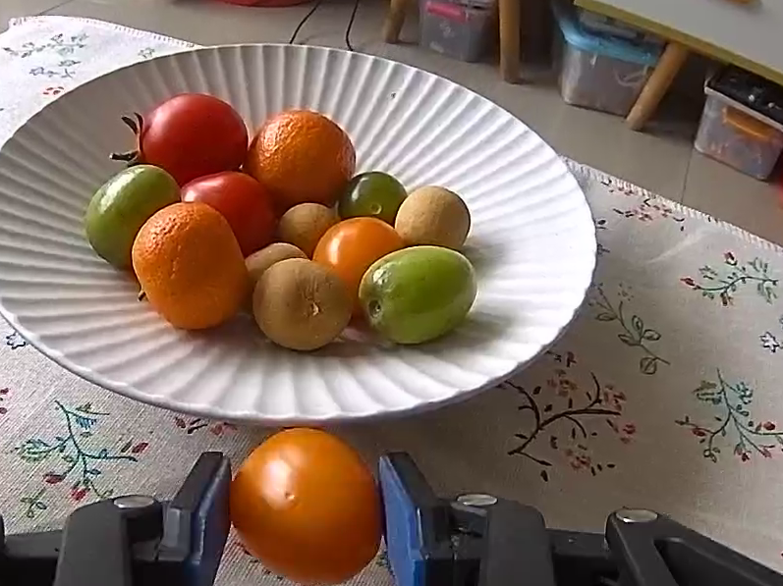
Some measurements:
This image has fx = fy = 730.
Input: Which side border of the image, left or right, has less space between it and the big orange @ column 187, row 259?
Output: Left
Input: A crop window starts centred on the image; to bring it closer to the darker tomato @ column 236, row 193, should it slide left or right?
Output: Left
Input: Suppose a camera move to centre the darker tomato @ column 236, row 193 is too small. Which side of centre will the darker tomato @ column 236, row 193 still be on, right or left?
Output: Left
